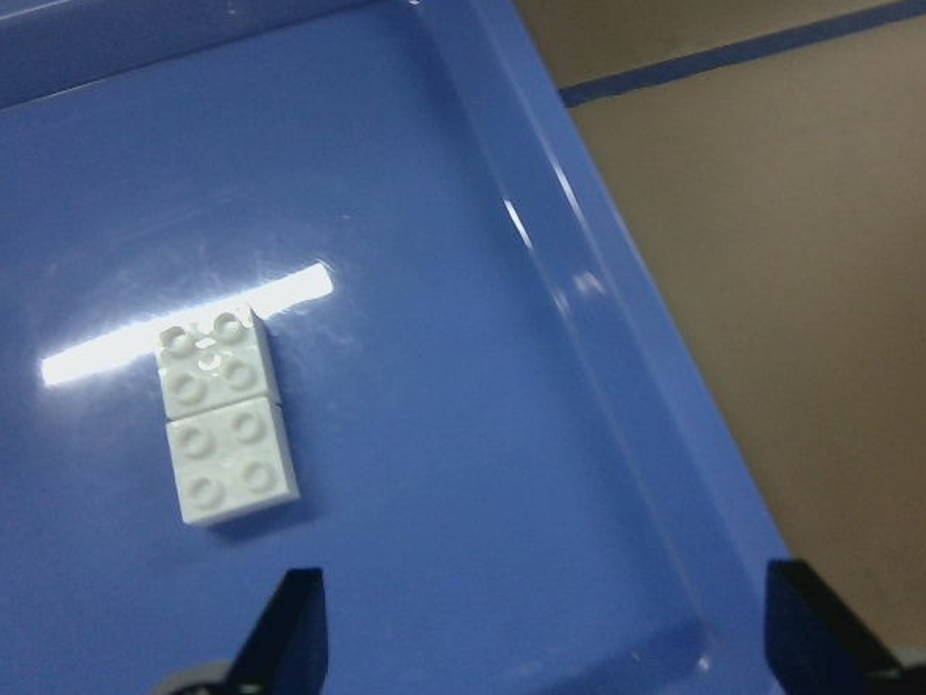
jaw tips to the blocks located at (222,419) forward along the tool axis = 6.9 centimetres
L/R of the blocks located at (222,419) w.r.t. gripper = Left
